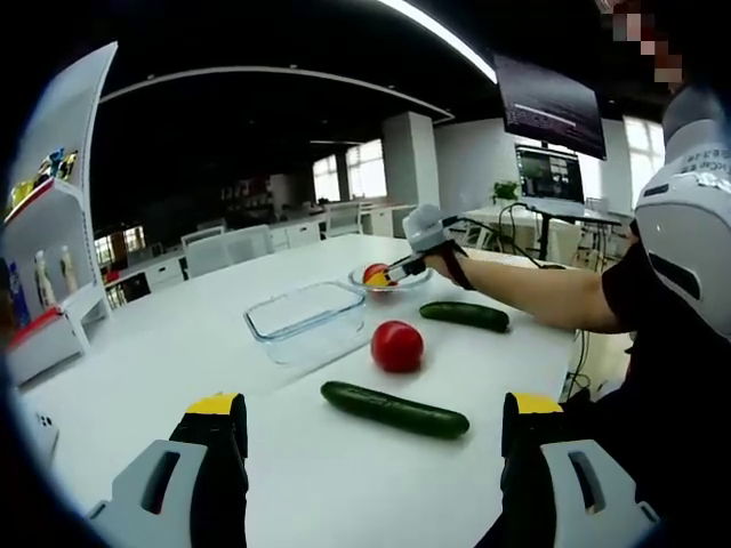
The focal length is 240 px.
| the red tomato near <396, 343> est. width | 66mm. |
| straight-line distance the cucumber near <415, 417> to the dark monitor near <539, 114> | 965mm. |
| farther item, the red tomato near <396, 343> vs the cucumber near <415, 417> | The red tomato. |
